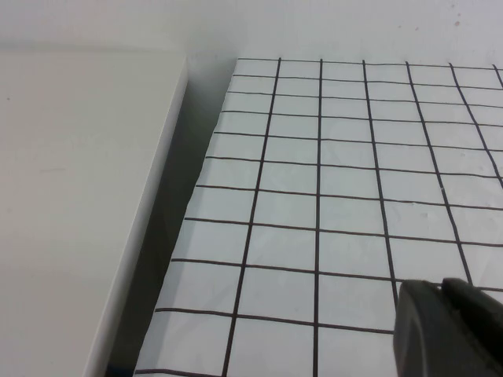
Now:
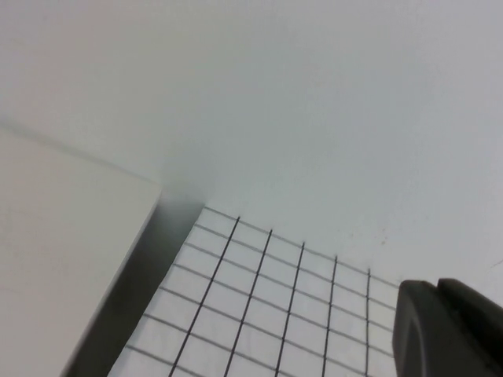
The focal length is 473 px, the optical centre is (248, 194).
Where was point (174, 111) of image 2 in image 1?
out of view
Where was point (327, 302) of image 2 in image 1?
[412, 101]
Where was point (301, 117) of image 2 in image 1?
out of view
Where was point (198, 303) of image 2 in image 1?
[263, 138]
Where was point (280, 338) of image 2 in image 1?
[369, 144]
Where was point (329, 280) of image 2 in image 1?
[407, 83]
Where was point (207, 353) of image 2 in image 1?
[290, 176]
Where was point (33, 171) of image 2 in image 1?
[43, 75]
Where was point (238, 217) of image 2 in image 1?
[279, 58]
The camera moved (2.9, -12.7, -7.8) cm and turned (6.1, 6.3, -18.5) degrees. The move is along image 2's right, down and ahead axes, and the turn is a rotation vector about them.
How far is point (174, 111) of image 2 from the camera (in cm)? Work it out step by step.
Same point in image 1: out of view, so can't triangulate
Depth ≈ 59.6 cm
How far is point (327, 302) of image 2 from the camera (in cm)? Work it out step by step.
Same point in image 1: (412, 101)
Lens distortion: small
Without the rotation = (412, 101) rotated by (-6.1, -6.3, 18.5) degrees = (367, 200)
Disparity in y = 200 - 302 = -102 px
Pixels from centre = 200 - 194 = 6 px
Depth = (focal length · move down - pixels from centre · move ahead) / disparity = (473 · (-12.7) - 6 · (-7.8)) / (-102) = (-6007.1 - (-46.8)) / (-102) = -5960.3 / (-102) = 58.4 cm
